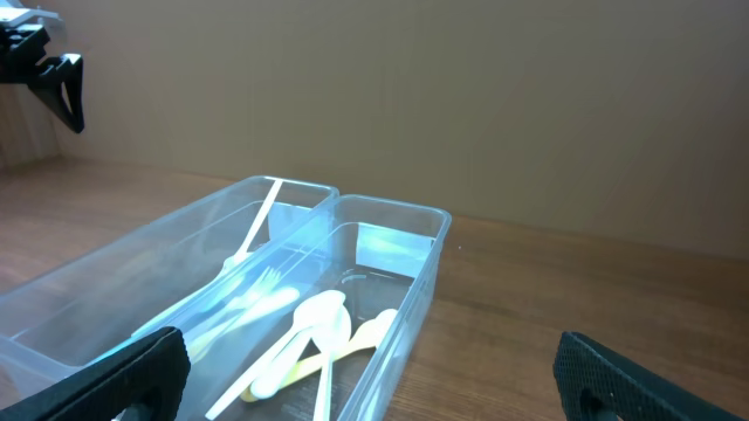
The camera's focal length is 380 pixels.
Seen from the wrist camera, the white spoon @ (316, 310) is offset from the fingertips by 55 millimetres left.
The lateral offset of the container @ (76, 311) from the gripper fingertips is 261 millimetres left.
To be level with the white spoon @ (316, 310), the gripper must still advance 225 millimetres.
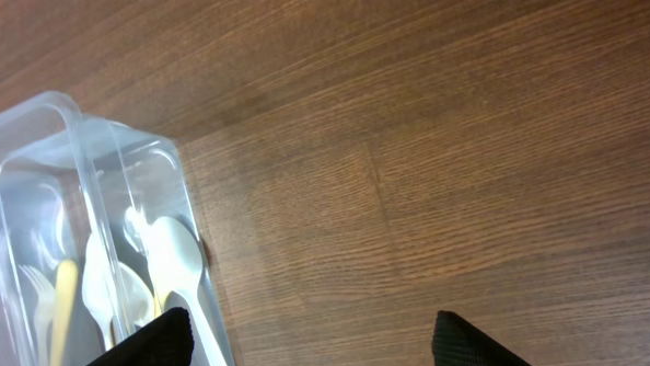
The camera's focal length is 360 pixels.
Seen from the wrist camera, the white fork @ (44, 312) is offset from the fingertips by 259 millimetres left.
The lateral offset of the white spoon @ (175, 259) from the gripper fingertips is 108 millimetres left.
To be level with the container @ (66, 170), the gripper must still advance 227 millimetres.
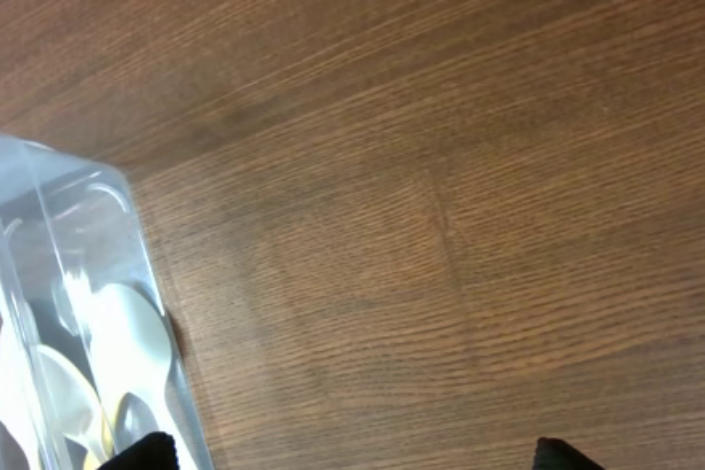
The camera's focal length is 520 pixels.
Seen from the wrist camera, the white spoon @ (131, 348) is offset from the fingertips by 122 millimetres left.
The lateral offset of the container @ (24, 247) from the gripper fingertips is 198 millimetres left.
To be level with the white spoon @ (131, 348), the gripper must still advance 166 millimetres.
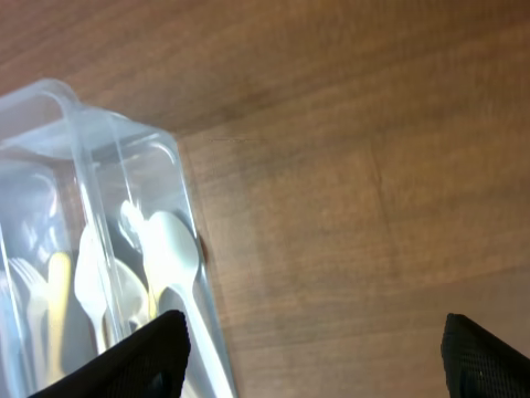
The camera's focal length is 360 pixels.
Seen from the wrist camera, the container @ (24, 332) is offset from the fingertips by 281 millimetres left.
The lateral offset of the white fork @ (36, 285) from the gripper fingertips is 264 millimetres left.
To be level with the white fork @ (36, 285), the gripper must still advance 197 millimetres.
